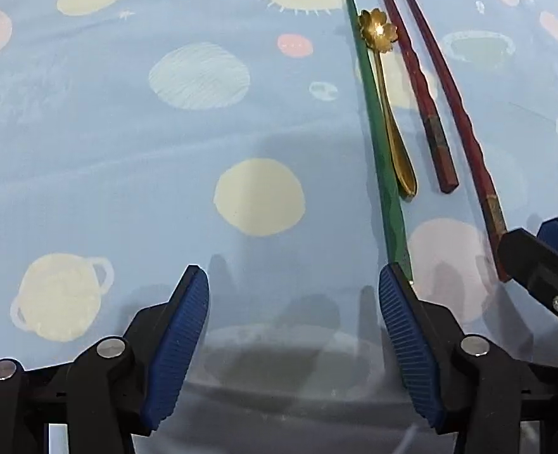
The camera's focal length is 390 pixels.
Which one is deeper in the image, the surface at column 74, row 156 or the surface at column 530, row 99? The surface at column 530, row 99.
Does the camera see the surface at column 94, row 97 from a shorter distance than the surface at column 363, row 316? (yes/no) No.
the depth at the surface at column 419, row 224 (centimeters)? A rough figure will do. 16 cm.
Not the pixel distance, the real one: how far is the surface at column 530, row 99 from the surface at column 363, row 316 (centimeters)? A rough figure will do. 18 cm.
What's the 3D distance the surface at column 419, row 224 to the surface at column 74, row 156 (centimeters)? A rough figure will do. 15 cm.
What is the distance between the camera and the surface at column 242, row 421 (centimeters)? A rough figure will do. 12 cm.
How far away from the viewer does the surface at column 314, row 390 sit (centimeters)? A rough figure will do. 13 cm.
